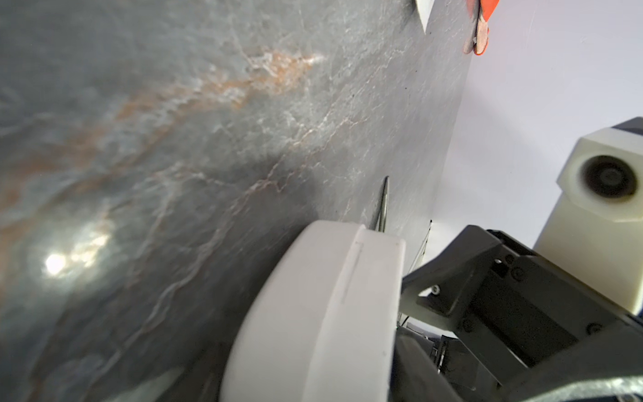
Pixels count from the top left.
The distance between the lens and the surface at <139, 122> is 2.2in.
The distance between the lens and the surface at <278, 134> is 3.7in.
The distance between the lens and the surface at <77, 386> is 2.4in.
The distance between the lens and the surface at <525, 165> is 21.9in.
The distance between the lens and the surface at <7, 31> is 1.4in.
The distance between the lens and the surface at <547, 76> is 19.7in.
